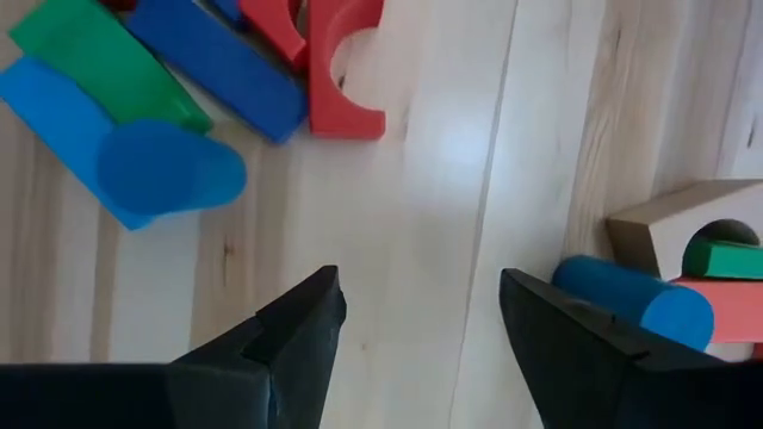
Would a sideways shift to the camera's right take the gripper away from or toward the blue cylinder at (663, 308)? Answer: toward
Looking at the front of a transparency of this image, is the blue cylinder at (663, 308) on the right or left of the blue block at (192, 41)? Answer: right
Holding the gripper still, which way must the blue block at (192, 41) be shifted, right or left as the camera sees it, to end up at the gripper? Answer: right
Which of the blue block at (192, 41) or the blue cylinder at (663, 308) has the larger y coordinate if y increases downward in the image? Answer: the blue cylinder
